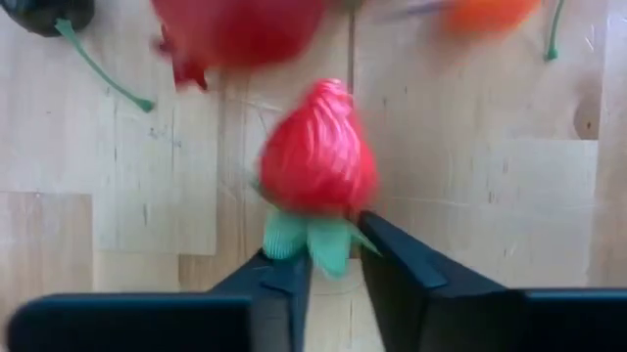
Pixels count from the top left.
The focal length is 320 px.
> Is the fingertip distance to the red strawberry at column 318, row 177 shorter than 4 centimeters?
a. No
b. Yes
b
